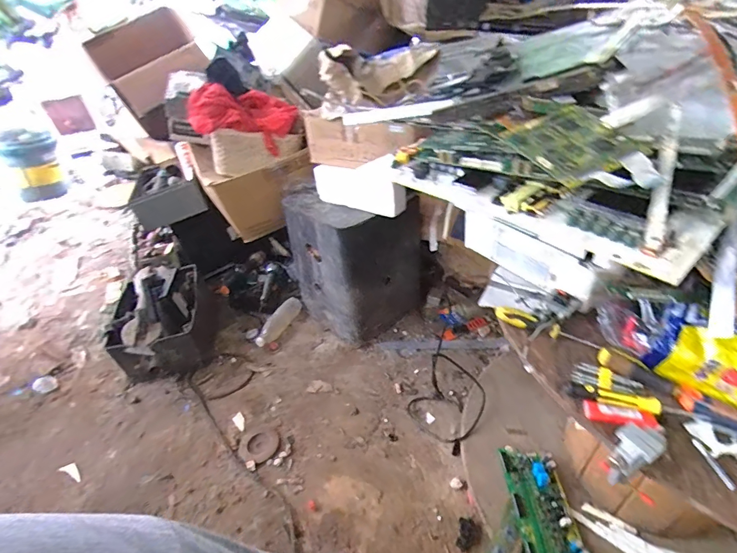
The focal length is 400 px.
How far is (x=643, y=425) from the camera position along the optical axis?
43.2cm

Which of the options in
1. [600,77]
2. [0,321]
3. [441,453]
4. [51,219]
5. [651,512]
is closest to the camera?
[600,77]

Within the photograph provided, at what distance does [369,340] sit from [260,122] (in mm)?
701

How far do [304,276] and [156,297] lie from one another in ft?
1.360

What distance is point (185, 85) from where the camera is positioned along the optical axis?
1.277m

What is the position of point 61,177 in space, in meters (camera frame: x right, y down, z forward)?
(-1.444, -0.464, 1.892)

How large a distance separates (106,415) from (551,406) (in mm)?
1159

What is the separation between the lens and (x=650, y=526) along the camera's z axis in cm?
75.1

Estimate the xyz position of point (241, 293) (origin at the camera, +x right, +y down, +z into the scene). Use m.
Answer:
(-0.427, 0.055, 1.345)

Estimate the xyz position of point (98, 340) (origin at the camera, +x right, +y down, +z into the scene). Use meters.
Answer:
(-0.825, 0.195, 1.228)

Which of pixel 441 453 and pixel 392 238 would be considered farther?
pixel 392 238

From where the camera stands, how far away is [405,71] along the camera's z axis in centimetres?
89.4

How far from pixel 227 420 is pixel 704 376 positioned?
97.8cm

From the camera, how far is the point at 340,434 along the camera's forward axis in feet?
3.281

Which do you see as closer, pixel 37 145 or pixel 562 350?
pixel 562 350

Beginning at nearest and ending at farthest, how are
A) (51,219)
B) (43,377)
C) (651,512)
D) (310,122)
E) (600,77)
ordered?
(600,77) < (651,512) < (310,122) < (43,377) < (51,219)

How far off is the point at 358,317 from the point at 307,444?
0.354 m

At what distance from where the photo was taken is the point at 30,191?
197.6 centimetres

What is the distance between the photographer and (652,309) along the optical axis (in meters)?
0.499

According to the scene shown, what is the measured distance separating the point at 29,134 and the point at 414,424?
2.221m

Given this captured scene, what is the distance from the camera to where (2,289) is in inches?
56.31

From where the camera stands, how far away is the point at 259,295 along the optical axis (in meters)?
1.372

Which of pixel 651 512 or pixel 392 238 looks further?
pixel 392 238
